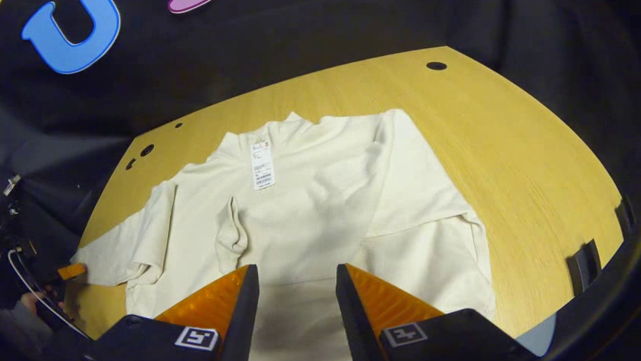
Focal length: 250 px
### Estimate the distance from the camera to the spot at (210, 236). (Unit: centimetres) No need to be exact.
The depth is 34 centimeters.

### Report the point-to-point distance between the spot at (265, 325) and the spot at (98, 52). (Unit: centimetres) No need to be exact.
About 72 centimeters.

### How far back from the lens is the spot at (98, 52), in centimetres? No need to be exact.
Around 32 centimeters.

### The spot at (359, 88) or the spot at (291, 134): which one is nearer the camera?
Should be the spot at (291, 134).

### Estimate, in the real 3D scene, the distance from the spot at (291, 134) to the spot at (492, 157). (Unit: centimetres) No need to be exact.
About 36 centimeters apart.

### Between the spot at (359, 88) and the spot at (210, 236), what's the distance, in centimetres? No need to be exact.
That's roughly 48 centimeters.

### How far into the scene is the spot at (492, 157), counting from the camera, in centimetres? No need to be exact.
Somewhere near 32 centimeters.

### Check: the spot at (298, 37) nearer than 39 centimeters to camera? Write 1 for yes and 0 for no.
0

